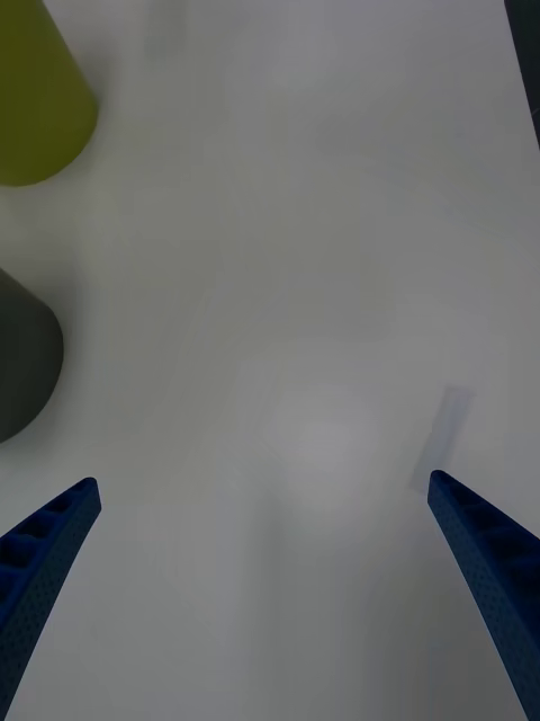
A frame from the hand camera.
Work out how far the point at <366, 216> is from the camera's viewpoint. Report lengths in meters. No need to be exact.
0.40
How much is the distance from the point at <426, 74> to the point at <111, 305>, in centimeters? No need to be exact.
38
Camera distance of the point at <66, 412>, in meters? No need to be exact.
0.40
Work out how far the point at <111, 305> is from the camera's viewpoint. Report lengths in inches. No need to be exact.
17
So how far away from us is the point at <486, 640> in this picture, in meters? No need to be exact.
0.28
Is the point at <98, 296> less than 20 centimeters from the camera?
No.
